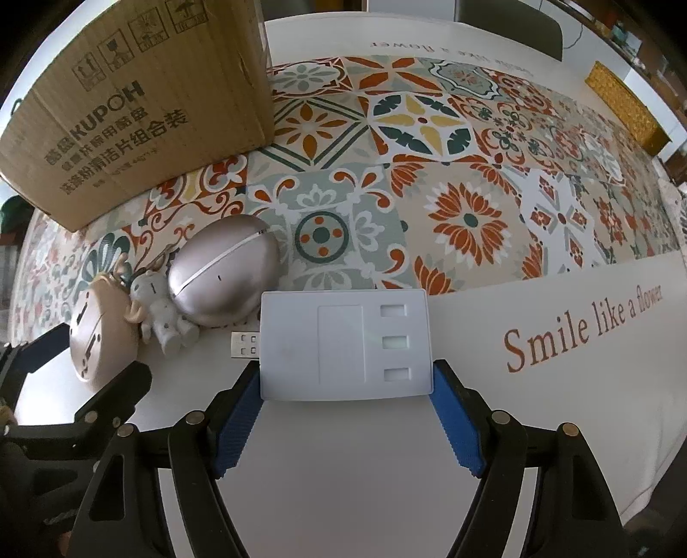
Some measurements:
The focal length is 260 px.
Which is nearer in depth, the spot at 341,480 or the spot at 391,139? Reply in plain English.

Closer: the spot at 341,480

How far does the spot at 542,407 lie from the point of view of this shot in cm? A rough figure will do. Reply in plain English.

Approximately 11 cm.

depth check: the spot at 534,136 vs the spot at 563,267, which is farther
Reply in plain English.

The spot at 534,136 is more distant.

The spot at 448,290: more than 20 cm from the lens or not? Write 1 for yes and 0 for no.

0

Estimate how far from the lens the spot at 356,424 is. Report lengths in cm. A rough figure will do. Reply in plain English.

Around 12 cm.

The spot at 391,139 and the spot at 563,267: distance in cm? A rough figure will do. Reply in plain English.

I get 15 cm.

